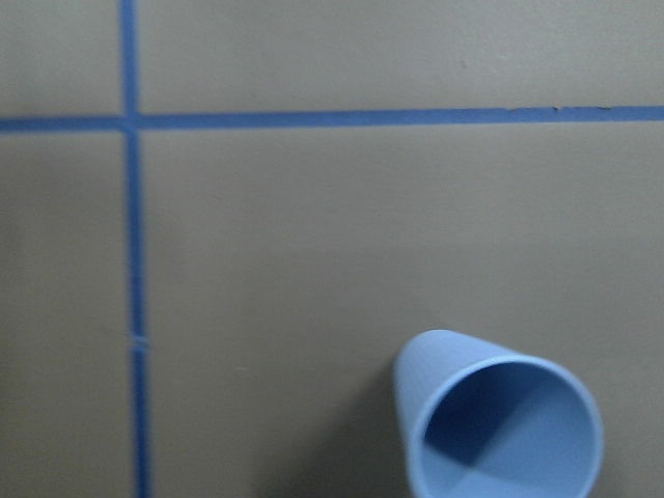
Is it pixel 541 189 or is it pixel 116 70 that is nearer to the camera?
pixel 116 70

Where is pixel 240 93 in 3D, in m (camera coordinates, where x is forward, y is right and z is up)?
(0.297, -0.057, 0.097)

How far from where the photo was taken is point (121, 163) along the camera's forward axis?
0.963 ft

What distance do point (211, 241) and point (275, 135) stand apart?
7.7 cm

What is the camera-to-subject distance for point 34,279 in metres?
0.293

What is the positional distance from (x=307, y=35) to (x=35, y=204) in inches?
7.68

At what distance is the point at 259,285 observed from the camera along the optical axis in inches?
11.93

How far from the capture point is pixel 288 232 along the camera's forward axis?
30.3 centimetres

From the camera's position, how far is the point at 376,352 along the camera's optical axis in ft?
1.017

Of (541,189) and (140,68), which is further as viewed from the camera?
(541,189)

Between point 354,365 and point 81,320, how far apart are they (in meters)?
0.171

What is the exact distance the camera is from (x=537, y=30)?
0.308m

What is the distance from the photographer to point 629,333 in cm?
32.2

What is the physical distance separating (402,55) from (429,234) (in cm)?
11.4

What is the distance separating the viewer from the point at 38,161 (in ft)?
0.952

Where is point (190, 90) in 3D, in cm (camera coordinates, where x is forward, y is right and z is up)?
(29.5, -8.7, 9.8)

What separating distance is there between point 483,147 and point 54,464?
0.335 meters

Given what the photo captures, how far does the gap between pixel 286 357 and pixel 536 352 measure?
16.4cm

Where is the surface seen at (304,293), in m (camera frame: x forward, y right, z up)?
(0.305, -0.018, -0.026)

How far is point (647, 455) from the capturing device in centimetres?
32.7
